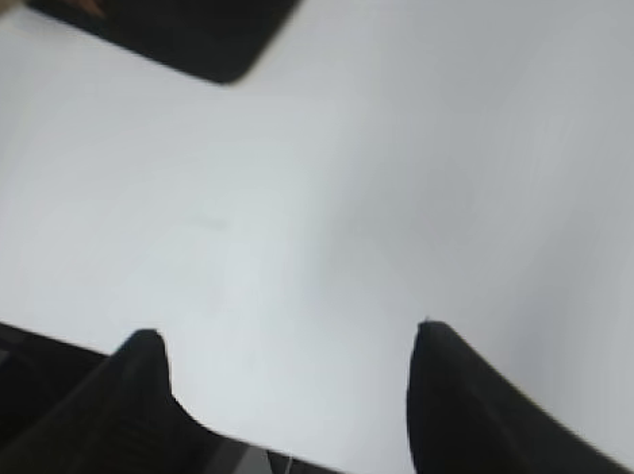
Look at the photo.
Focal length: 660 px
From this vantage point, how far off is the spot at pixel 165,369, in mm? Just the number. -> 118
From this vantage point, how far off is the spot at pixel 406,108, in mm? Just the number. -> 346
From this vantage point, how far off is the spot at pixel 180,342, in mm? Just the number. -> 359
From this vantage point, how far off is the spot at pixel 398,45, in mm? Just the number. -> 346
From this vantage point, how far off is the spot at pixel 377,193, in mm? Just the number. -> 348
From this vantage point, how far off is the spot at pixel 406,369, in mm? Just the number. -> 348
